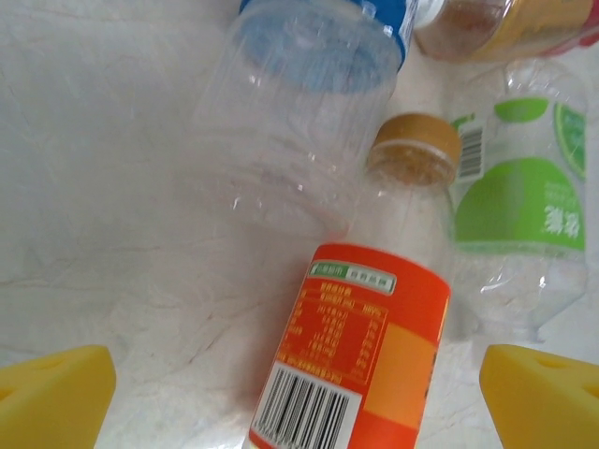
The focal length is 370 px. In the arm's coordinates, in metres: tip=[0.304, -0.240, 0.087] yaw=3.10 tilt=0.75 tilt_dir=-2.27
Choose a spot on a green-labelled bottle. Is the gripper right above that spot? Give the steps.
Green-labelled bottle: pixel (519, 207)
Going straight down, the gripper lands at: (216, 328)
Gap right in the picture ≈ 0.129 m
Gap up in the picture ≈ 0.051 m
Picture right, in the arm's axes = (cos(yaw), sin(yaw)) = (cos(3.10), sin(3.10)) = (-0.999, 0.042)
Picture up, in the arm's axes = (-sin(yaw), cos(yaw)) = (-0.042, -0.999)
Move = gap right × picture right + gap up × picture up = 0.129 × (-0.999, 0.042) + 0.051 × (-0.042, -0.999) = (-0.131, -0.046) m
Target = tip + move = (0.304, -0.240) + (-0.131, -0.046) = (0.173, -0.286) m
Distance to move = √((-0.131)² + (-0.046)²) = 0.139 m
Lined up (within 0.02 m)? 0.139 ≥ 0.02, so no
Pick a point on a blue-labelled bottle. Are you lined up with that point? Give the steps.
Blue-labelled bottle: pixel (309, 94)
Going straight down, the gripper lands at: (216, 328)
Gap right in the picture ≈ 0.012 m
Gap up in the picture ≈ 0.080 m
Picture right, in the arm's axes = (cos(yaw), sin(yaw)) = (cos(3.10), sin(3.10)) = (-0.999, 0.042)
Picture up, in the arm's axes = (-sin(yaw), cos(yaw)) = (-0.042, -0.999)
Move = gap right × picture right + gap up × picture up = 0.012 × (-0.999, 0.042) + 0.080 × (-0.042, -0.999) = (-0.015, -0.079) m
Target = tip + move = (0.304, -0.240) + (-0.015, -0.079) = (0.289, -0.319) m
Distance to move = √((-0.015)² + (-0.079)²) = 0.080 m
Lined up (within 0.02 m)? 0.080 ≥ 0.02, so no
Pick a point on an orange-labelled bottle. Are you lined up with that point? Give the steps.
Orange-labelled bottle: pixel (360, 347)
Going straight down, the gripper lands at: (216, 328)
Gap right in the picture ≈ 0.030 m
Gap up in the picture ≈ -0.002 m
Picture right, in the arm's axes = (cos(yaw), sin(yaw)) = (cos(3.10), sin(3.10)) = (-0.999, 0.042)
Picture up, in the arm's axes = (-sin(yaw), cos(yaw)) = (-0.042, -0.999)
Move = gap right × picture right + gap up × picture up = 0.030 × (-0.999, 0.042) + (-0.002) × (-0.042, -0.999) = (-0.030, 0.003) m
Target = tip + move = (0.304, -0.240) + (-0.030, 0.003) = (0.274, -0.237) m
Distance to move = √((-0.030)² + 0.003²) = 0.030 m
Lined up (within 0.02 m)? 0.030 ≥ 0.02, so no
